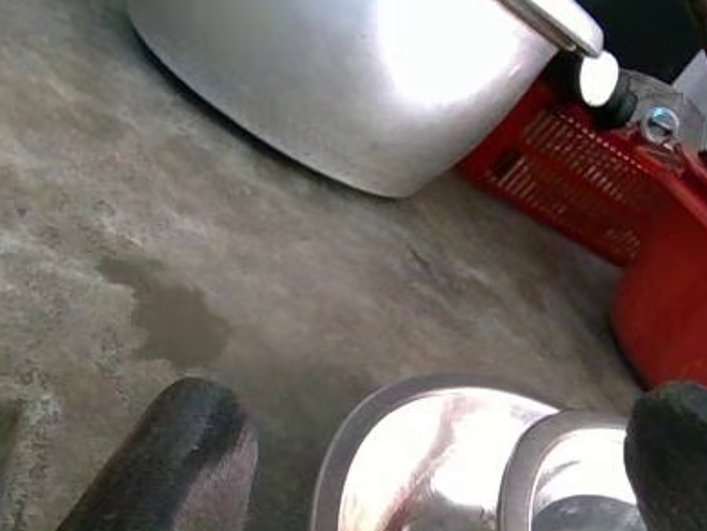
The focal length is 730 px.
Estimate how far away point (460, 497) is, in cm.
16.3
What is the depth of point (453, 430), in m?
0.174
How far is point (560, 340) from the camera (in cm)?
37.5
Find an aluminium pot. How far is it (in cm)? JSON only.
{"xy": [368, 44], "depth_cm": 28.8}
